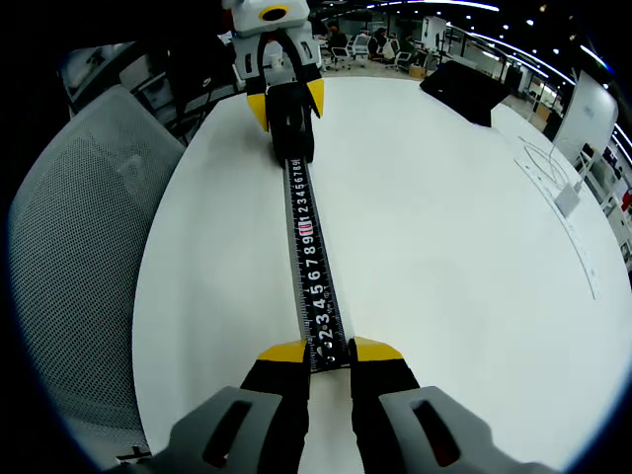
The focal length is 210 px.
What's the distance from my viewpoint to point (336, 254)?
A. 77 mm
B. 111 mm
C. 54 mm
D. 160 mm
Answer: D
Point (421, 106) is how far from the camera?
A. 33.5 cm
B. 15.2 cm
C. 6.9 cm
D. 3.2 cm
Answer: A
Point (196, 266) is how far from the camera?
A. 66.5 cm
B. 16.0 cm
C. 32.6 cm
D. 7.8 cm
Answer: B
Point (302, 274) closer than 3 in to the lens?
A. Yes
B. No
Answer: B
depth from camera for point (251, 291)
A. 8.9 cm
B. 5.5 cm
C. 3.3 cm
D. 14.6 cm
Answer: D
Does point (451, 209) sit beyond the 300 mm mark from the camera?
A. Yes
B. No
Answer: B
